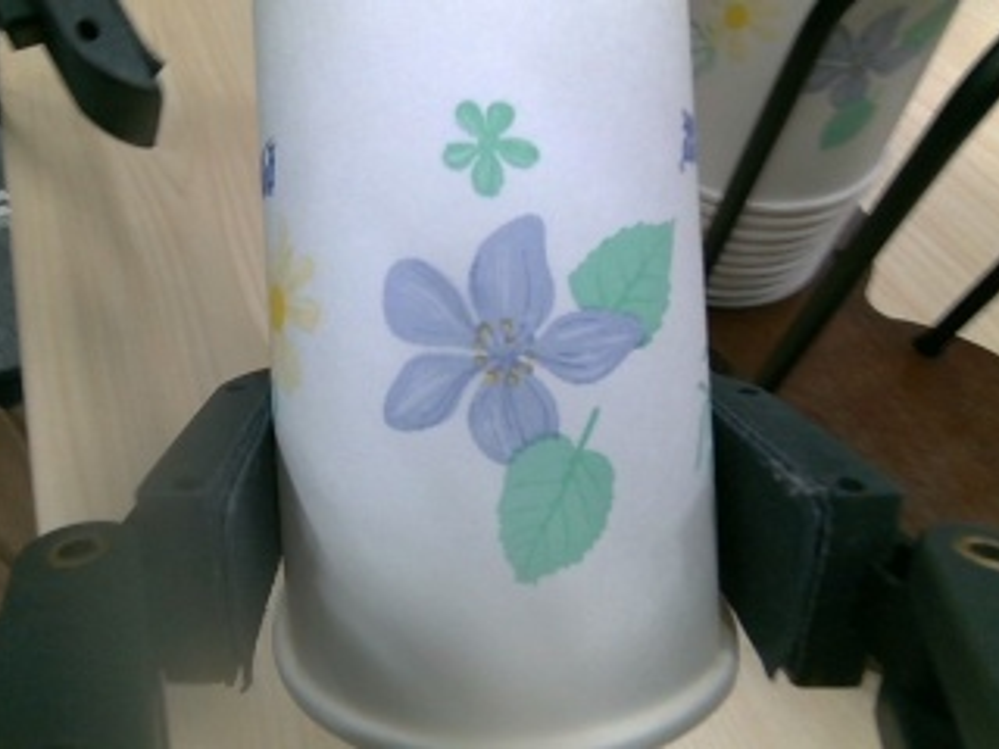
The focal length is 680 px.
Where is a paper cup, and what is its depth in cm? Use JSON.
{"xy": [504, 616], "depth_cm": 6.1}
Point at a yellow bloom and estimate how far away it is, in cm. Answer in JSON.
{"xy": [295, 310], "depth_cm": 6.6}
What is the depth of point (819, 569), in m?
0.06
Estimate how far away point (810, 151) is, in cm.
16.6
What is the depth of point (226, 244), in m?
0.26
